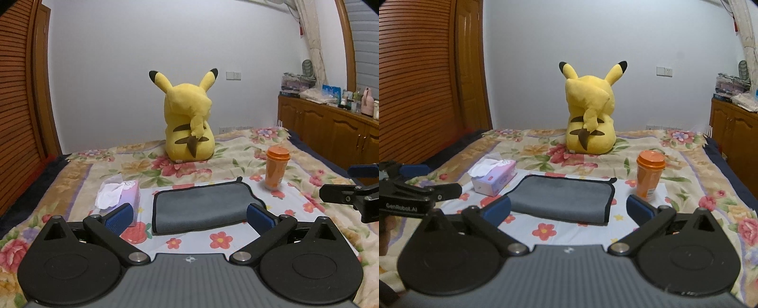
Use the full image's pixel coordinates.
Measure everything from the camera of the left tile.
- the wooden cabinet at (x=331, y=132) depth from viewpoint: 1139 mm
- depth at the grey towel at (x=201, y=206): 478 mm
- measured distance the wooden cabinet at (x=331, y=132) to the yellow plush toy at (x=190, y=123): 1260 mm
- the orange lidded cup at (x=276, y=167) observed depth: 509 mm
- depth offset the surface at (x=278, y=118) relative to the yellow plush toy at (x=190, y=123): 1139 mm
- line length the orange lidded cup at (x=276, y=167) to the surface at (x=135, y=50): 1626 mm
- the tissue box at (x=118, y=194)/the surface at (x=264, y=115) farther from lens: the surface at (x=264, y=115)
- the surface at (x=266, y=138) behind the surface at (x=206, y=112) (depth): 317 mm
